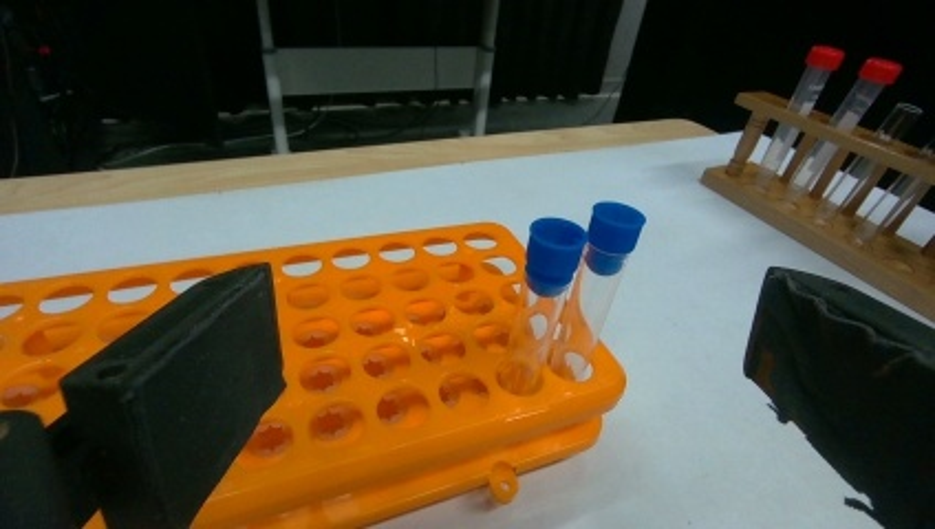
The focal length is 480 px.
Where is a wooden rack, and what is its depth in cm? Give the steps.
Position in the image: (891, 261)
Edges: (811, 248), (876, 141)
Apparent size = √((876 − 811)² + (248 − 141)²) = 125 px
Physical size ≈ 8.6 cm
Depth = focal length × physical size ÷ apparent size = 480 × 8.6 ÷ 125 = 33.0 cm
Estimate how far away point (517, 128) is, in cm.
221.5
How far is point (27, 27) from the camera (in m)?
1.455
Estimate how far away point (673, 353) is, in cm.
26.8
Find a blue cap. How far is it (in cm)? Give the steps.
Position in the image: (556, 236)
Edges: (550, 296), (559, 220)
Apparent size = √((559 − 550)² + (296 − 220)²) = 77 px
Physical size ≈ 2.3 cm
Depth = focal length × physical size ÷ apparent size = 480 × 2.3 ÷ 77 = 14.3 cm
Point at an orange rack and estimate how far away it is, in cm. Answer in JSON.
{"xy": [393, 428], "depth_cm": 15.9}
